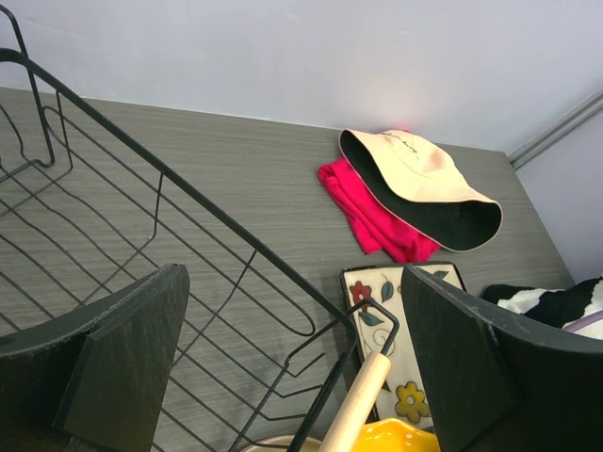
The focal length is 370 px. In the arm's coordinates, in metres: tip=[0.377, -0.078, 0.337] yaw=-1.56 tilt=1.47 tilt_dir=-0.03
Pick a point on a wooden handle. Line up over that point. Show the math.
Wooden handle: pixel (342, 435)
Going straight down, the gripper lands at: (192, 394)
Offset right in the image ≈ 0.074 m
Offset up in the image ≈ -0.049 m
Image right, in the arm's axes = (cos(yaw), sin(yaw)) = (cos(-1.56), sin(-1.56)) = (0.011, -1.000)
Image up, in the arm's axes = (-sin(yaw), cos(yaw)) = (1.000, 0.011)
Move = offset right × image right + offset up × image up = 0.074 × (0.011, -1.000) + (-0.049) × (1.000, 0.011) = (-0.048, -0.075) m
Target = tip + move = (0.377, -0.078) + (-0.048, -0.075) = (0.329, -0.153) m
Distance to move = √((-0.048)² + (-0.075)²) = 0.089 m
Lined up to begin with (within 0.02 m)? 0.089 ≥ 0.02, so no
